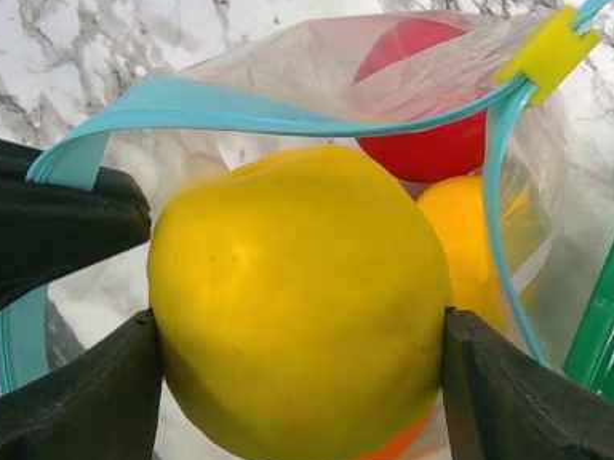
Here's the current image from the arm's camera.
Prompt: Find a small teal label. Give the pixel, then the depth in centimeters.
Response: Not in view.

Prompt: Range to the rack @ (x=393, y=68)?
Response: Rack not visible.

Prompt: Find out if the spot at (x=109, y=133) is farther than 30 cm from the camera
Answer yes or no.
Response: No.

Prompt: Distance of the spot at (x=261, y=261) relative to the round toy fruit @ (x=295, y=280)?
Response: 0.8 cm.

